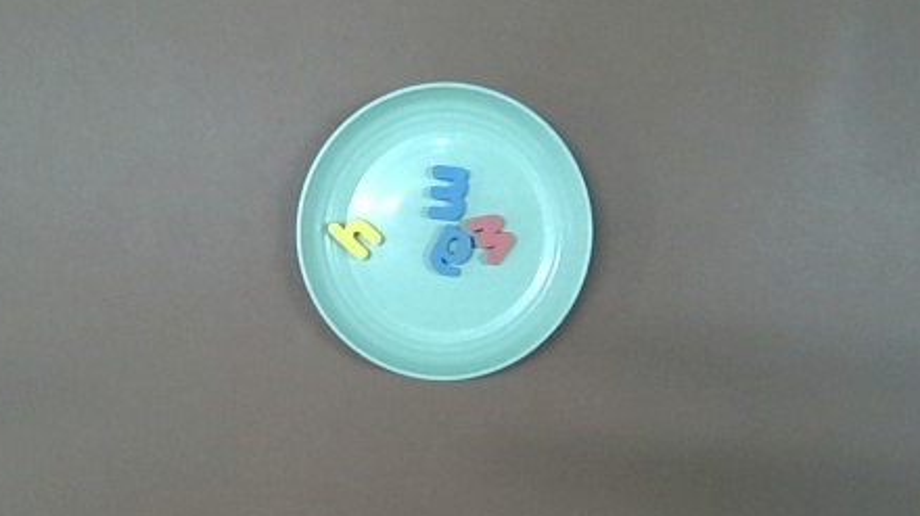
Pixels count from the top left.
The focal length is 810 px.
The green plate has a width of 20 centimeters.
